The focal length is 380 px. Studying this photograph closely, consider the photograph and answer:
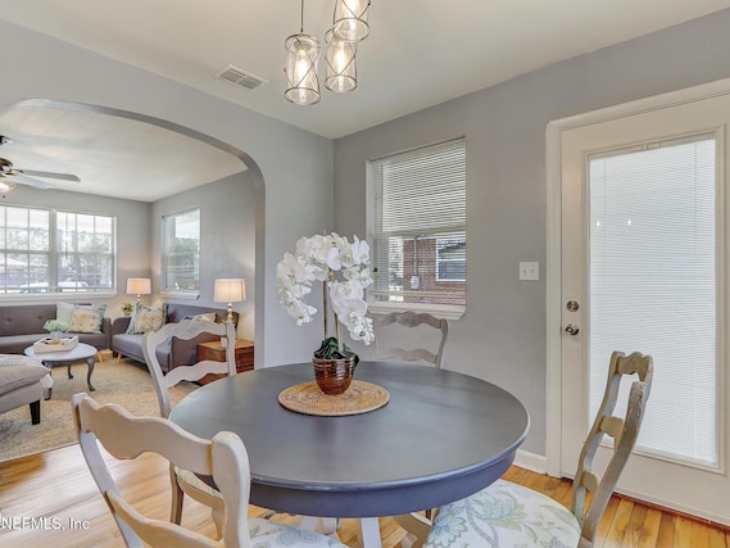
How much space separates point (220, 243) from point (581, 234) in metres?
4.24

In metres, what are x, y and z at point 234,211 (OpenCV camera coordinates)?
(-1.65, -0.79, 4.82)

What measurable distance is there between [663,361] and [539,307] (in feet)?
2.07

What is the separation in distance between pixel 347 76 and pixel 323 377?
1184 mm

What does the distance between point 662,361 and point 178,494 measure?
2315mm

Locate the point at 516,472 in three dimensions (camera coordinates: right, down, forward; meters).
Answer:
(0.91, 1.20, 2.33)

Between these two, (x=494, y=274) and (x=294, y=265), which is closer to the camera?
(x=294, y=265)

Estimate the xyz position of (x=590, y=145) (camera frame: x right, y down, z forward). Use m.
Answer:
(1.25, -0.71, 2.14)

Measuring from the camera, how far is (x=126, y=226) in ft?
20.8

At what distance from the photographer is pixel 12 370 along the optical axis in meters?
2.67

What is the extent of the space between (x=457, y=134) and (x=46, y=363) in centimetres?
454

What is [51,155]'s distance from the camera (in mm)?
4064

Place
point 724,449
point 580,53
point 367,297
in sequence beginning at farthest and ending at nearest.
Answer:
point 367,297 → point 580,53 → point 724,449

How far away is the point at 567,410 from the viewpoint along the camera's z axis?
7.26 feet

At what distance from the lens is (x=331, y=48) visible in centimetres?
154

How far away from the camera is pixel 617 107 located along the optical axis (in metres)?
2.05

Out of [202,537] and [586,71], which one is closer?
[202,537]

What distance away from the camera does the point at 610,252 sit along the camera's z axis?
82.9 inches

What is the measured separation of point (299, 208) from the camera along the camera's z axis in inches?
127

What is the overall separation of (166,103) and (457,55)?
178 centimetres

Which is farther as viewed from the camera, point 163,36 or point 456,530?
point 163,36

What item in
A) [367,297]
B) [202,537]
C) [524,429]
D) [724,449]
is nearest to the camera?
[202,537]

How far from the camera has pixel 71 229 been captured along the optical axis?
589 centimetres
